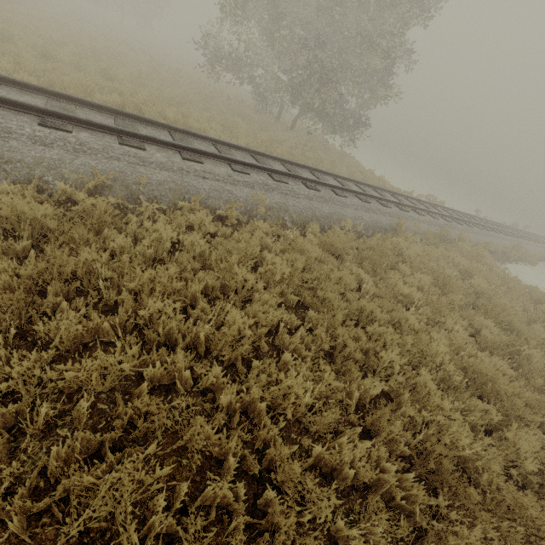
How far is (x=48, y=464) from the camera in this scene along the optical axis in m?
2.28

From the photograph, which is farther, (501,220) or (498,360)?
(501,220)

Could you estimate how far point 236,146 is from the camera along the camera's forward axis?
9.19 m

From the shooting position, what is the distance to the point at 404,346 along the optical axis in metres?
4.76

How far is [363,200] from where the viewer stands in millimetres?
10703

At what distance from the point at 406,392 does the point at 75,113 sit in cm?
896

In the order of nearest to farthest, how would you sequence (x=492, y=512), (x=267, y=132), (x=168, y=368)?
(x=168, y=368)
(x=492, y=512)
(x=267, y=132)

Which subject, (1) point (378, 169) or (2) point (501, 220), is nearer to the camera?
(1) point (378, 169)

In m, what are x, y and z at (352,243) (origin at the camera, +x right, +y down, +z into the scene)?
(2.19, -0.78, 7.49)

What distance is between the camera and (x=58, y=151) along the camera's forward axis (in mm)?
5176

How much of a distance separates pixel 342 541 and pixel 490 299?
27.8ft

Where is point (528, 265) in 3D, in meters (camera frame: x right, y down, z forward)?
(17.36, -0.49, 18.48)

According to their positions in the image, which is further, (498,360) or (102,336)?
(498,360)

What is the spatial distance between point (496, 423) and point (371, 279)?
3281mm

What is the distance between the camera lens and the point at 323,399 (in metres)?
3.60

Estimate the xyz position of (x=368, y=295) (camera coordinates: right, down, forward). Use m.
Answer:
(2.08, 0.51, 5.91)

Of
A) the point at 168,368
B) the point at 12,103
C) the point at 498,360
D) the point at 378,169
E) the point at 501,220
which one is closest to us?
the point at 168,368

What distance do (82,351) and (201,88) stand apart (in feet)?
69.2

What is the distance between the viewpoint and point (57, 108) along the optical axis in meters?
6.20

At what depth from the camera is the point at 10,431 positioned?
2.35 m

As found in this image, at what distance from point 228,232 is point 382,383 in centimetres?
407

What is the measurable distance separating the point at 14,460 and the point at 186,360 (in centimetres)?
151

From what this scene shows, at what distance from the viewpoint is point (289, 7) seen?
1417 centimetres
